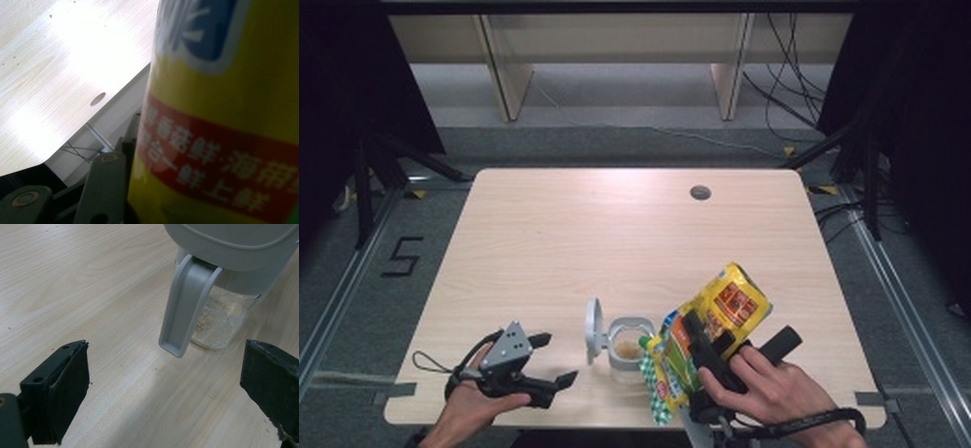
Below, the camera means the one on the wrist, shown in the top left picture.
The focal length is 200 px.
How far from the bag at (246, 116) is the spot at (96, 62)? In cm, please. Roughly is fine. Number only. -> 36
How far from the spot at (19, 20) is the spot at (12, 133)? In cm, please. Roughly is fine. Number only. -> 24
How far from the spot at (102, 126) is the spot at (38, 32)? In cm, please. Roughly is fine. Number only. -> 106
